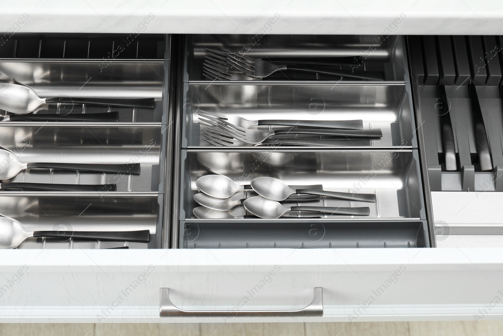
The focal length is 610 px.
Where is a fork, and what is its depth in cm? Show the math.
Pixel: (263, 134)
Endpoints: (205, 128), (381, 134)
Apparent size = sqrt((381 - 205)**2 + (134 - 128)**2) = 176 px
Real size ~ 20.0 cm
Distance from the camera = focal length * real size / apparent size = 610 * 20.0 / 176 = 69.3 cm
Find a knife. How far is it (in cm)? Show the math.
Pixel: (480, 131)
Endpoints: (470, 80), (487, 170)
Apparent size = sqrt((487 - 470)**2 + (170 - 80)**2) = 92 px
Real size ~ 10.0 cm
Distance from the camera = focal length * real size / apparent size = 610 * 10.0 / 92 = 66.3 cm
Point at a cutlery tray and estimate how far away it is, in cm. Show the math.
Pixel: (308, 162)
Endpoints: (177, 125), (419, 166)
Apparent size = sqrt((419 - 177)**2 + (166 - 125)**2) = 245 px
Real size ~ 27.3 cm
Distance from the camera = focal length * real size / apparent size = 610 * 27.3 / 245 = 68.0 cm
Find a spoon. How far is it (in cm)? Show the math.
Pixel: (237, 213)
Endpoints: (192, 211), (318, 215)
Apparent size = sqrt((318 - 192)**2 + (215 - 211)**2) = 126 px
Real size ~ 13.6 cm
Distance from the camera = focal length * real size / apparent size = 610 * 13.6 / 126 = 65.8 cm
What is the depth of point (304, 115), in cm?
71.1
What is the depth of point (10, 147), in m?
0.689
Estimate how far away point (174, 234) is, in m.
0.596
